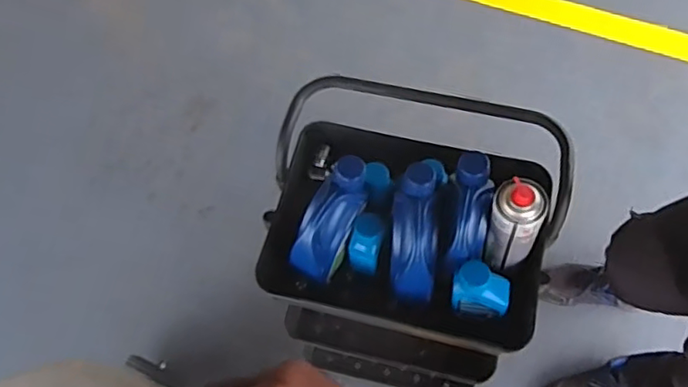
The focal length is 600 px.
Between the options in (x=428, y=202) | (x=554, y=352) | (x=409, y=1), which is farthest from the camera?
(x=409, y=1)

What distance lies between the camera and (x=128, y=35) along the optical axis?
1.984 meters

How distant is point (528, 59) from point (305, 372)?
5.521 ft

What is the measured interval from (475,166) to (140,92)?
4.518ft

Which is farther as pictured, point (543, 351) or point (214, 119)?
point (214, 119)

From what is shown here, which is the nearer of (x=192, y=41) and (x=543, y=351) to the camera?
(x=543, y=351)

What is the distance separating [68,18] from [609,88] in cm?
175.2

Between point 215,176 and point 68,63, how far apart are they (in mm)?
640

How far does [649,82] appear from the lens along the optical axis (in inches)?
69.04

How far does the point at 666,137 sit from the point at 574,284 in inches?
23.33

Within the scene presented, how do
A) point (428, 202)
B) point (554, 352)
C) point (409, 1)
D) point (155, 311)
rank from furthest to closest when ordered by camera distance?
point (409, 1) > point (155, 311) > point (554, 352) > point (428, 202)

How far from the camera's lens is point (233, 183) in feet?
5.652

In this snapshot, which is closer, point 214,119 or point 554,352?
point 554,352

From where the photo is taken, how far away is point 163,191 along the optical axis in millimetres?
1695

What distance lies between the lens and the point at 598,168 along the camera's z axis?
1.744 m

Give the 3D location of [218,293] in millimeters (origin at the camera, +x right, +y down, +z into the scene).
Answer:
(-353, 281, 1680)

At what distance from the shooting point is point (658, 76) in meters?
1.752

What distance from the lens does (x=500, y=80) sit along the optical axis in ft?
6.019

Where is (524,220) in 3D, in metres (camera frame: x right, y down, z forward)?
(0.217, 0.032, 0.717)

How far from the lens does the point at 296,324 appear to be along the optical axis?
112.5 centimetres

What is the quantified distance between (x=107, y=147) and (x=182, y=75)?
345 millimetres

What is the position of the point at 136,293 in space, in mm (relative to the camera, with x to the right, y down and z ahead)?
(-595, 287, 1715)

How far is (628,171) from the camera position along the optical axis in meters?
1.732
